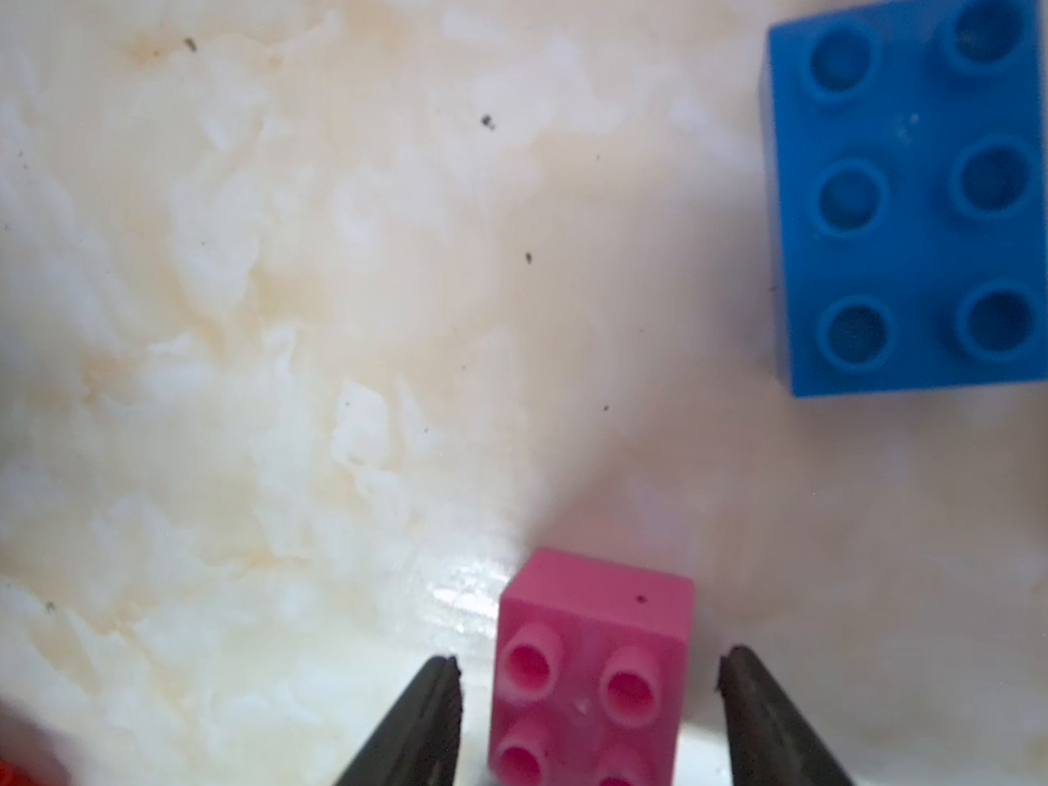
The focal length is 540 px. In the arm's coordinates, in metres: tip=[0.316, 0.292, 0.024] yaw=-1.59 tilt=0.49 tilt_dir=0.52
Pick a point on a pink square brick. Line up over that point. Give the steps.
Pink square brick: pixel (594, 690)
Going straight down, the gripper lands at: (595, 689)
Gap right in the picture: about 0.001 m
Gap up in the picture: about 0.004 m
Picture right, in the arm's axes = (cos(yaw), sin(yaw)) = (cos(-1.59), sin(-1.59)) = (-0.019, -1.000)
Picture up, in the arm's axes = (-sin(yaw), cos(yaw)) = (1.000, -0.019)
Move = gap right * picture right + gap up * picture up = 0.001 * (-0.019, -1.000) + 0.004 * (1.000, -0.019) = (0.004, -0.001) m
New position = tip + move = (0.316, 0.292) + (0.004, -0.001) = (0.320, 0.291) m
Distance to move = sqrt(0.004^2 + (-0.001)^2) = 0.004 m
Lined up before moving (within 0.02 m)? 0.004 < 0.02, so yes
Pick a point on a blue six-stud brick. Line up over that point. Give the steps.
Blue six-stud brick: pixel (910, 188)
Going straight down, the gripper lands at: (595, 689)
Gap right in the picture: about 0.045 m
Gap up in the picture: about 0.076 m
Picture right, in the arm's axes = (cos(yaw), sin(yaw)) = (cos(-1.59), sin(-1.59)) = (-0.019, -1.000)
Picture up, in the arm's axes = (-sin(yaw), cos(yaw)) = (1.000, -0.019)
Move = gap right * picture right + gap up * picture up = 0.045 * (-0.019, -1.000) + 0.076 * (1.000, -0.019) = (0.075, -0.046) m
New position = tip + move = (0.316, 0.292) + (0.075, -0.046) = (0.391, 0.246) m
Distance to move = sqrt(0.075^2 + (-0.046)^2) = 0.088 m
Lined up before moving (within 0.02 m)? 0.088 >= 0.02, so no
